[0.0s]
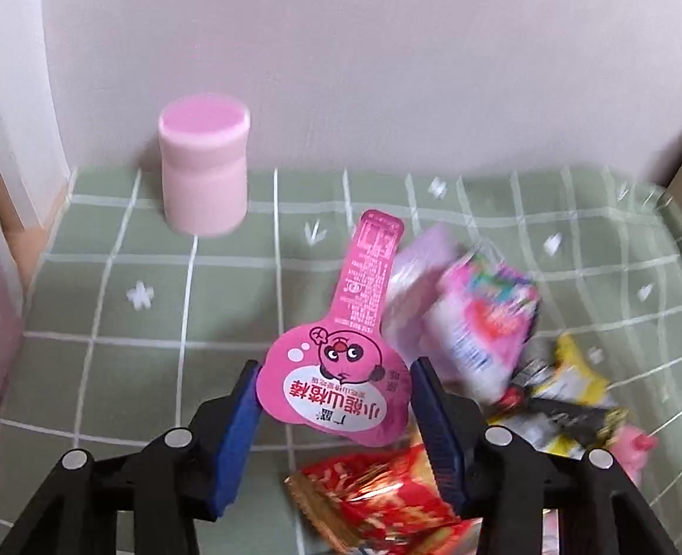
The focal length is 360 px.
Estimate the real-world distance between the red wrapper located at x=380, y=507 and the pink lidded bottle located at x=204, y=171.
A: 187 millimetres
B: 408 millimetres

A

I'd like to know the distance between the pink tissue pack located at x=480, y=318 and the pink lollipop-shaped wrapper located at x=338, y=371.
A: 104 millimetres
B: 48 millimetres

A

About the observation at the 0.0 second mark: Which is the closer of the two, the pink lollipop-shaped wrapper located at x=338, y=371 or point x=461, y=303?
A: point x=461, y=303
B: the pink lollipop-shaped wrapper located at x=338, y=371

B

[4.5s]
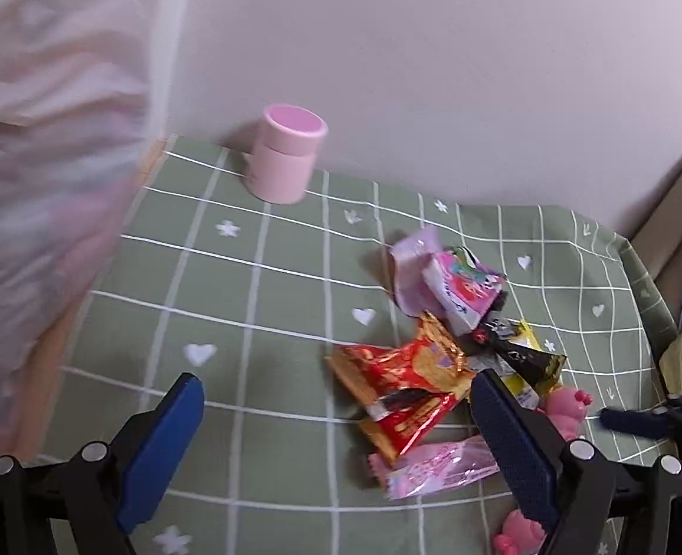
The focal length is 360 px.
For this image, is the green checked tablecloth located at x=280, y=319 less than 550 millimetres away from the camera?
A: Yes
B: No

A

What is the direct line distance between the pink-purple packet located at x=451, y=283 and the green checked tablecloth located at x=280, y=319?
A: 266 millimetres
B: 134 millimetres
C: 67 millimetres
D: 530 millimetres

B

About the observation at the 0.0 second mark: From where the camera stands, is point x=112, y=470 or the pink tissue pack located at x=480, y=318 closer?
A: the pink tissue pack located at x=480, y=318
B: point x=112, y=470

B

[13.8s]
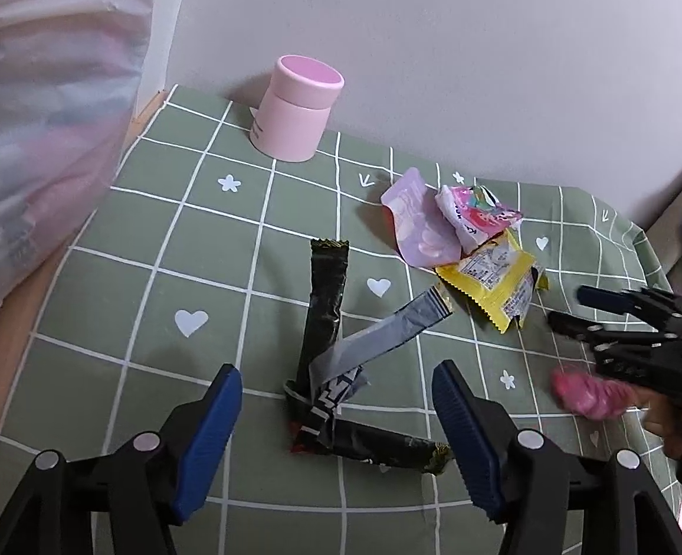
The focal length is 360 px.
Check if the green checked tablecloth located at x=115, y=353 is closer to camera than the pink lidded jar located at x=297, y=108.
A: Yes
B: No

A

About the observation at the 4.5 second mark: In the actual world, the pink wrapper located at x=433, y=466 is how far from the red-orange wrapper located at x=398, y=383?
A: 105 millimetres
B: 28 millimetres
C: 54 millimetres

C

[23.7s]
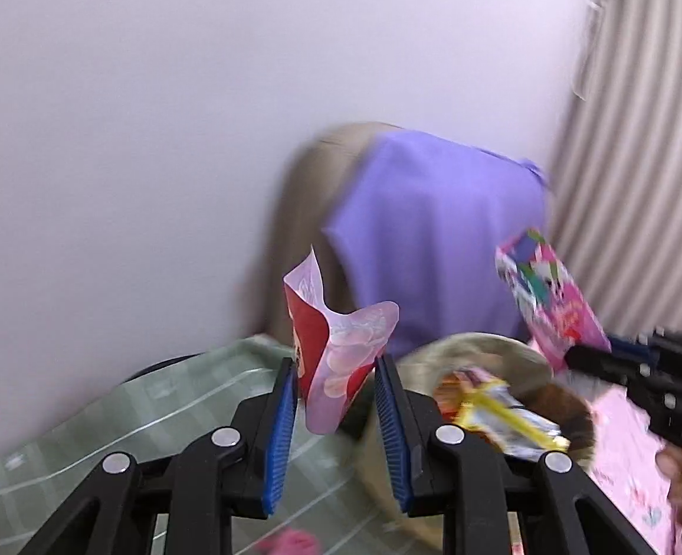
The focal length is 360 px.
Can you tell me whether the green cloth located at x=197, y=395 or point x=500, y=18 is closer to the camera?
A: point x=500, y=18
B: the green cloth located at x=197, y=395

B

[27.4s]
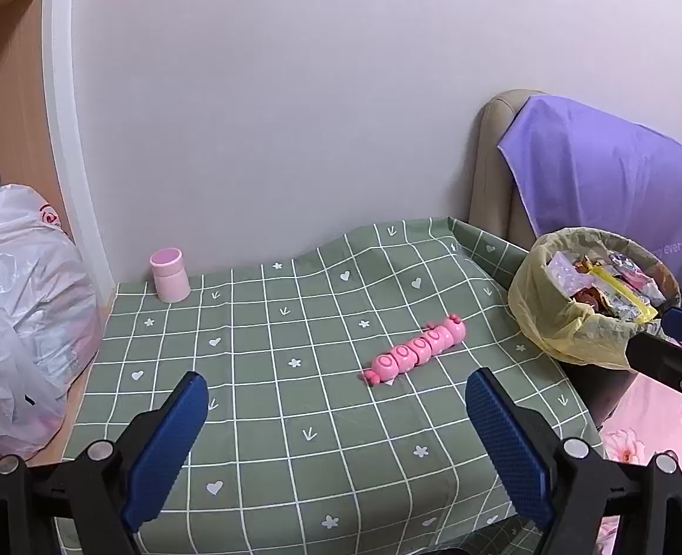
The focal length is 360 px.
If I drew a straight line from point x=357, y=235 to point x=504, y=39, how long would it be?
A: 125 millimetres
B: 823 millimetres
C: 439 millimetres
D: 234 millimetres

C

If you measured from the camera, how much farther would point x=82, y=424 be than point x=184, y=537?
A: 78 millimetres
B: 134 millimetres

A

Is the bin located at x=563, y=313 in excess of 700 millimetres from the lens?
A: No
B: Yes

A

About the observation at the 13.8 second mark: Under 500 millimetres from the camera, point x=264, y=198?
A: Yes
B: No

A

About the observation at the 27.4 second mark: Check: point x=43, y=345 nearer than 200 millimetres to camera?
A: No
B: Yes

A

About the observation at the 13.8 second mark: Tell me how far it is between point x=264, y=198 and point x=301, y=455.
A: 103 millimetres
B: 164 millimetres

B

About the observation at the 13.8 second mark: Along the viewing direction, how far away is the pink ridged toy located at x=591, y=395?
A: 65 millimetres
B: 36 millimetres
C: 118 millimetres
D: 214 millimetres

D

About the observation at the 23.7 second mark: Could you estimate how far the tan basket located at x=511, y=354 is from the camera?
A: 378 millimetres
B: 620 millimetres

A

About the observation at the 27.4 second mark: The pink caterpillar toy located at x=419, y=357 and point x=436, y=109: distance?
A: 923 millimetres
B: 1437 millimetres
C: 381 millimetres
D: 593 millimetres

C

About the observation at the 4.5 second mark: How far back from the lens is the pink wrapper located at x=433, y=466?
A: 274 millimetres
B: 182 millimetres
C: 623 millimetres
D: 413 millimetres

B

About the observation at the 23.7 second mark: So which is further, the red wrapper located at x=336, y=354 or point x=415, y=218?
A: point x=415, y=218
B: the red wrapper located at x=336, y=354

A

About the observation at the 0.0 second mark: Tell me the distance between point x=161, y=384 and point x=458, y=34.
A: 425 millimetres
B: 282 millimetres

B

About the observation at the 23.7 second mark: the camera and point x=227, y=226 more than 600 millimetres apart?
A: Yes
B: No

B

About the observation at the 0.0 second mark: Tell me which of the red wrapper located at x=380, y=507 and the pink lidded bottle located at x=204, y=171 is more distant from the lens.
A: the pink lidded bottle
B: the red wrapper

A

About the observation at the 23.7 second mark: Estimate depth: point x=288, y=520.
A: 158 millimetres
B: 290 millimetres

B

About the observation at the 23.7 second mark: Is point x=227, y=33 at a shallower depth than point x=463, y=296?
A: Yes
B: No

A

